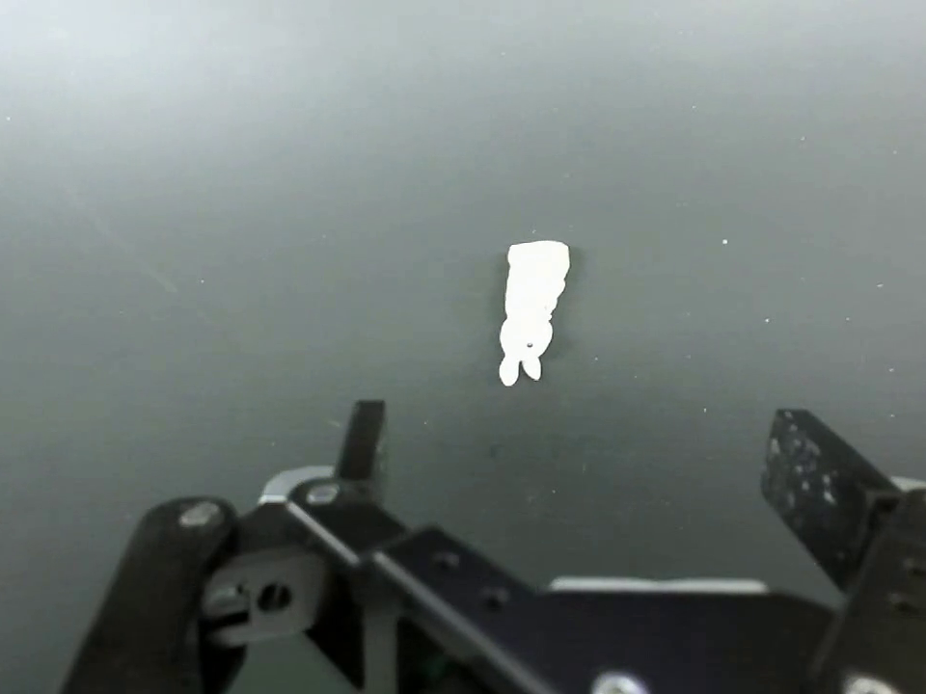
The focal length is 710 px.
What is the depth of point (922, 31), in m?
0.41
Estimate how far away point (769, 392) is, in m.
0.48
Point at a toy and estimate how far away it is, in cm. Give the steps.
Location: (536, 284)
Edge pixels: (527, 375), (540, 241)
Span in pixels = √((540 − 527)² + (375 − 241)²) = 135 px
Physical span ≈ 9.4 cm
Distance = focal length × physical span ÷ span in pixels = 710 × 9.4 ÷ 135 = 49.4 cm
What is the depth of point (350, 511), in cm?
11.4
